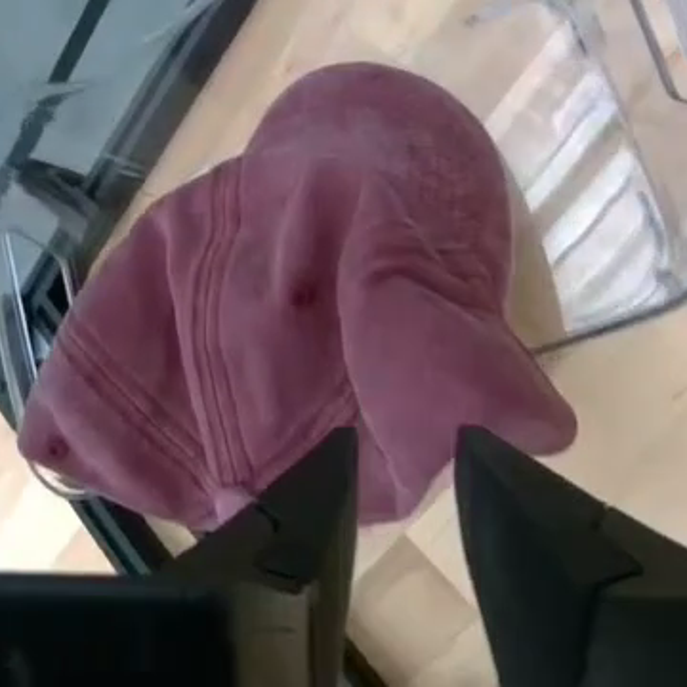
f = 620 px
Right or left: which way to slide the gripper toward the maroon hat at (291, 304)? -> left
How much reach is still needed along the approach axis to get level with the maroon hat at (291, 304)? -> roughly 79 millimeters
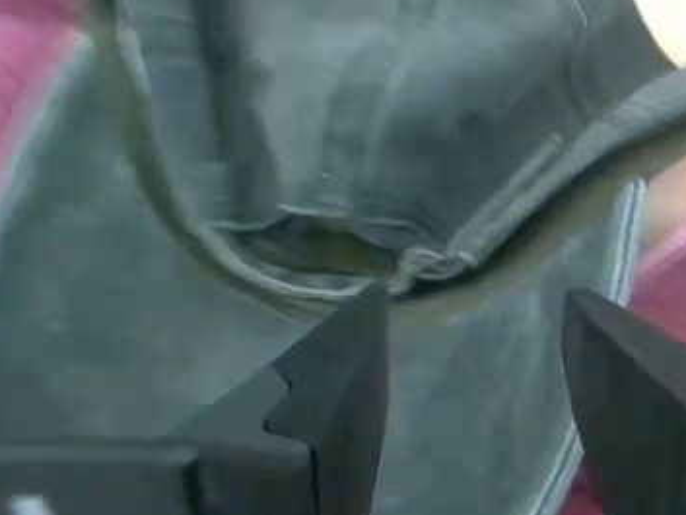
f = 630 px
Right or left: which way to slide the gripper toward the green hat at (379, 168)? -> left
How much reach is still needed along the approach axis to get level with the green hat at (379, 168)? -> roughly 75 millimeters
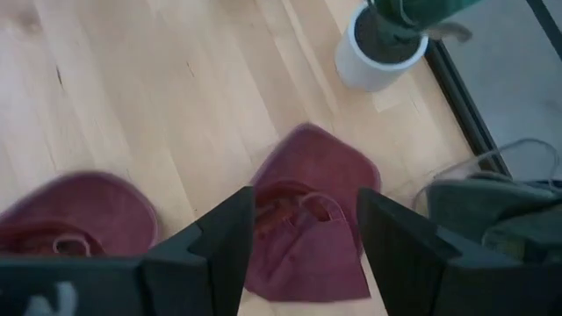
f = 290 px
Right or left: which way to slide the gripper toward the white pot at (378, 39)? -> right
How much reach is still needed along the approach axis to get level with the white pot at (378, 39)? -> roughly 259 millimeters
